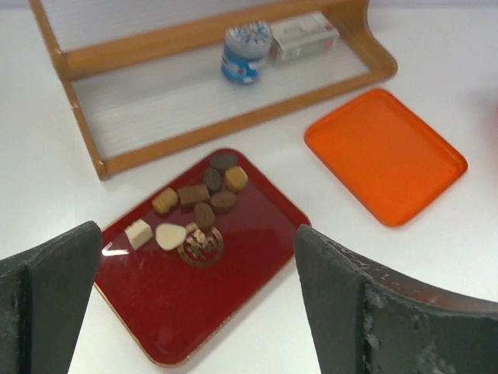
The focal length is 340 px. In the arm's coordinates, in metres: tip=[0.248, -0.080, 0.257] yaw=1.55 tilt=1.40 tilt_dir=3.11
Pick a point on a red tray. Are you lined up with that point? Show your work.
Red tray: pixel (173, 299)
Where the gripper would land, going straight down: (180, 315)
Error right in the picture: about -0.009 m
Error up in the picture: about 0.016 m
Picture right, in the arm's axes = (cos(yaw), sin(yaw)) = (cos(1.55), sin(1.55)) = (0.021, 1.000)
Picture up, in the arm's axes = (-sin(yaw), cos(yaw)) = (-1.000, 0.021)
Move = error right * picture right + error up * picture up = -0.009 * (0.021, 1.000) + 0.016 * (-1.000, 0.021) = (-0.016, -0.009) m
New position = tip + move = (0.248, -0.080) + (-0.016, -0.009) = (0.232, -0.089) m
Length of the move = sqrt((-0.016)^2 + (-0.009)^2) = 0.018 m
Lined up (within 0.02 m)? 0.018 < 0.02, so yes
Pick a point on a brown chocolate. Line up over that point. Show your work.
Brown chocolate: pixel (193, 194)
Where the gripper would land, going straight down: (180, 315)
Error right in the picture: about 0.007 m
Error up in the picture: about 0.139 m
Picture right, in the arm's axes = (cos(yaw), sin(yaw)) = (cos(1.55), sin(1.55)) = (0.021, 1.000)
Picture up, in the arm's axes = (-sin(yaw), cos(yaw)) = (-1.000, 0.021)
Move = error right * picture right + error up * picture up = 0.007 * (0.021, 1.000) + 0.139 * (-1.000, 0.021) = (-0.139, 0.010) m
New position = tip + move = (0.248, -0.080) + (-0.139, 0.010) = (0.109, -0.070) m
Length of the move = sqrt((-0.139)^2 + 0.010^2) = 0.139 m
Lined up already (within 0.02 m)? 0.139 >= 0.02, so no
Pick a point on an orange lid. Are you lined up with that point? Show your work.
Orange lid: pixel (391, 159)
Where the gripper would land, going straight down: (180, 315)
Error right in the picture: about 0.294 m
Error up in the picture: about 0.222 m
Picture right, in the arm's axes = (cos(yaw), sin(yaw)) = (cos(1.55), sin(1.55)) = (0.021, 1.000)
Picture up, in the arm's axes = (-sin(yaw), cos(yaw)) = (-1.000, 0.021)
Move = error right * picture right + error up * picture up = 0.294 * (0.021, 1.000) + 0.222 * (-1.000, 0.021) = (-0.216, 0.299) m
New position = tip + move = (0.248, -0.080) + (-0.216, 0.299) = (0.032, 0.219) m
Length of the move = sqrt((-0.216)^2 + 0.299^2) = 0.369 m
Lined up (within 0.02 m)? 0.369 >= 0.02, so no
